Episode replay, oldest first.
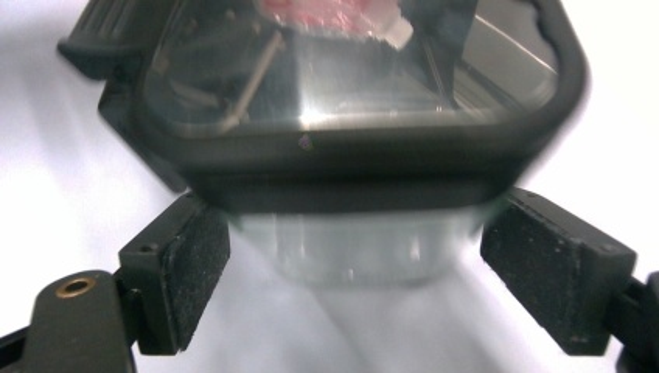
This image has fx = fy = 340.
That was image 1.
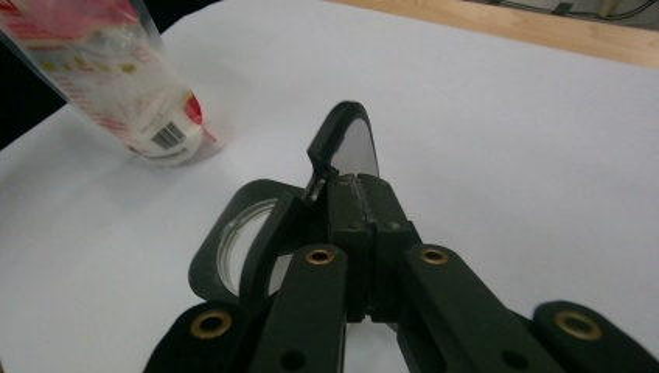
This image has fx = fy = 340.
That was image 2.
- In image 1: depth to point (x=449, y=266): 124 mm
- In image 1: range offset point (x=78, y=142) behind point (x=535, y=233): 102 mm
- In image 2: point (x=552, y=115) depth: 265 mm
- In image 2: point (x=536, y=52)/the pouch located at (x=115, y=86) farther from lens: point (x=536, y=52)
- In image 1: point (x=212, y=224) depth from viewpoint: 85 mm
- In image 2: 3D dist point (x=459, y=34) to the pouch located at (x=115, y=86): 324 mm
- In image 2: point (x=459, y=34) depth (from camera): 349 mm
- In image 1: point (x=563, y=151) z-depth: 140 mm
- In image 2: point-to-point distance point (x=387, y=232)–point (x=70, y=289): 336 mm
